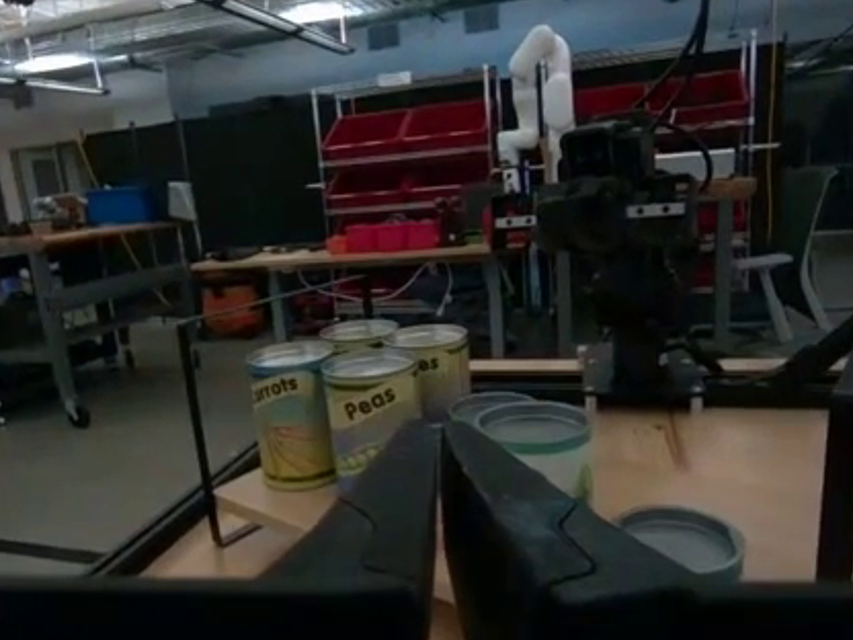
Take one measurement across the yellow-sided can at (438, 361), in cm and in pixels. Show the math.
Actual size ≈ 6.5 cm
Edges: (420, 327), (458, 398)
Size in the image = sqrt((458 - 420)^2 + (398 - 327)^2) = 81 px
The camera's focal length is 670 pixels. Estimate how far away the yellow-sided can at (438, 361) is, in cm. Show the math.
Depth = focal length * actual size / size in the image = 670 * 6.5 / 81 = 53.8 cm
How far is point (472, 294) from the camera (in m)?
4.07
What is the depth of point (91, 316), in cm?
429.4
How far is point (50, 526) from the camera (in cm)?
249.4
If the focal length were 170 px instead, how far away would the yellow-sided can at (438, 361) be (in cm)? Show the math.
Depth = focal length * actual size / size in the image = 170 * 6.5 / 81 = 13.6 cm
